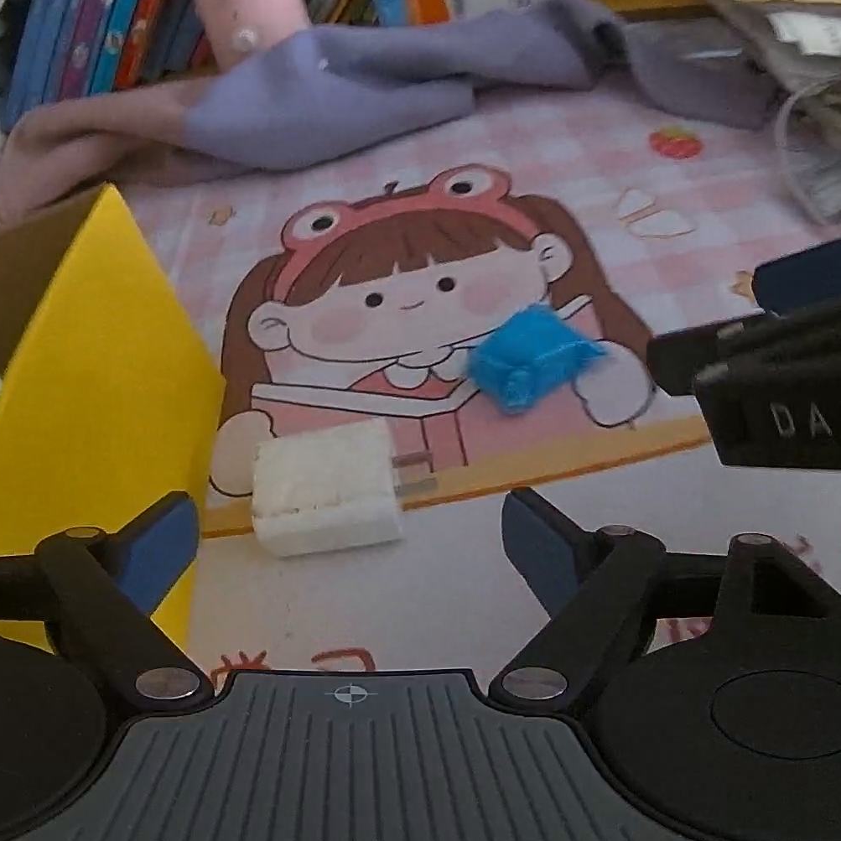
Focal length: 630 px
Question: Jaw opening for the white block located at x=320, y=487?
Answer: 5.0 cm

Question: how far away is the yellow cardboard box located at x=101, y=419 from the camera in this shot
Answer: 18.6 cm

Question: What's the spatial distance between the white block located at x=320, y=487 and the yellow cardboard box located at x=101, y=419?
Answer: 7.6 cm

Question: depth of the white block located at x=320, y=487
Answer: 20.8 cm

